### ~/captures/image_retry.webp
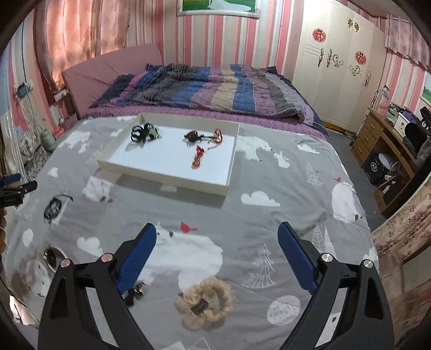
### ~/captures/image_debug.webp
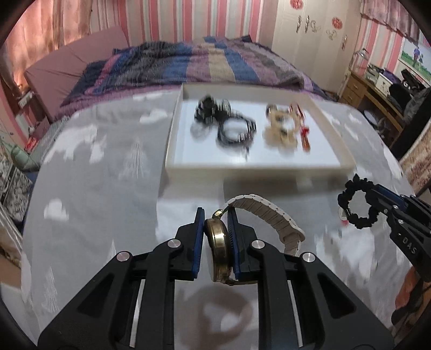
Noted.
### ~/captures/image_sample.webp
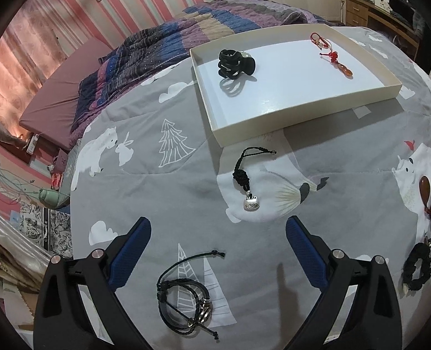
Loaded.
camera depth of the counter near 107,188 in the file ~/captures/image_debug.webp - 21.4 cm
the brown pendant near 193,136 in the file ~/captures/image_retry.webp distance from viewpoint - 44.0 cm
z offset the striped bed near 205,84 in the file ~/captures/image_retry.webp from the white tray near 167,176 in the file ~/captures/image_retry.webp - 114.5 cm
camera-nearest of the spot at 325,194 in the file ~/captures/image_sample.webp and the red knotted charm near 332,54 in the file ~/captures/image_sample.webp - The spot at 325,194 in the file ~/captures/image_sample.webp
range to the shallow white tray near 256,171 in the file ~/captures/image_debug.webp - 22.2 cm
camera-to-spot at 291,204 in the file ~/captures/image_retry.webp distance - 32.4 cm
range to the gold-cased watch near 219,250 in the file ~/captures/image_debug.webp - 9.0 cm
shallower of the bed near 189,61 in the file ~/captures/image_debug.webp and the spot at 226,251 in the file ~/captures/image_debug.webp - The spot at 226,251 in the file ~/captures/image_debug.webp
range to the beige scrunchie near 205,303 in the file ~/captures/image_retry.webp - 18.8 cm
